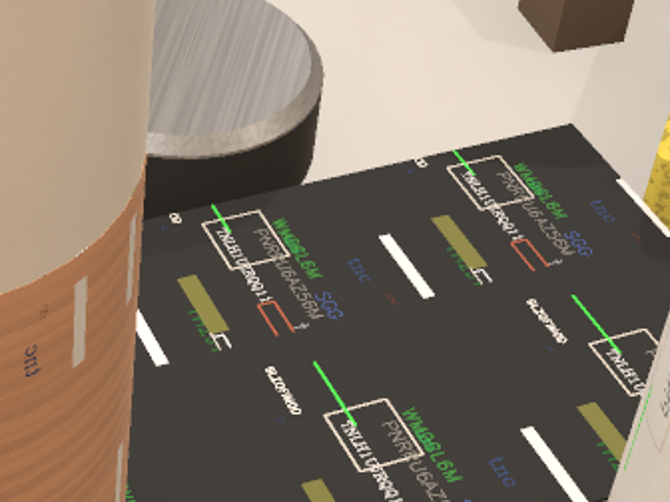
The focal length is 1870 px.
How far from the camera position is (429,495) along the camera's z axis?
1.438 ft

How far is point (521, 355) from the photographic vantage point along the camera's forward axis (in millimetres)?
477

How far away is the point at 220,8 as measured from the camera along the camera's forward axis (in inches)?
21.59

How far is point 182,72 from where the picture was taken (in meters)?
0.523

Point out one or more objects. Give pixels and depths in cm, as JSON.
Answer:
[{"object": "book", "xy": [379, 391], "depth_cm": 46.2}]

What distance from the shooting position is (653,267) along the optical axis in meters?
0.509

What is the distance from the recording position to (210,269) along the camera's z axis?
0.488 metres

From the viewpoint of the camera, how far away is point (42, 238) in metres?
0.273
